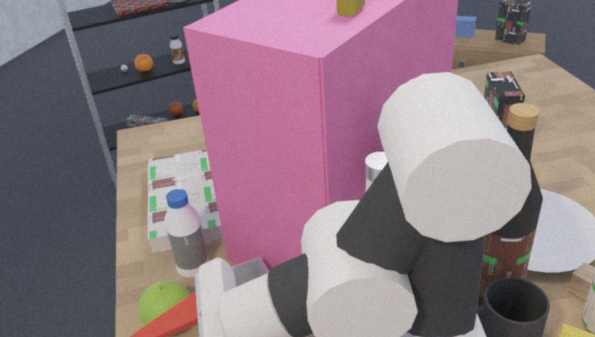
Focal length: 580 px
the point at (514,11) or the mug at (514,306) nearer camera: The mug at (514,306)
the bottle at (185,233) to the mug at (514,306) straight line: 17.7 inches
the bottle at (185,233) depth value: 32.5 inches
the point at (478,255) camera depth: 18.4 inches
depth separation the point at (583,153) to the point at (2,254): 50.1 inches
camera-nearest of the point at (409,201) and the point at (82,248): The point at (409,201)
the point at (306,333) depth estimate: 20.1 inches
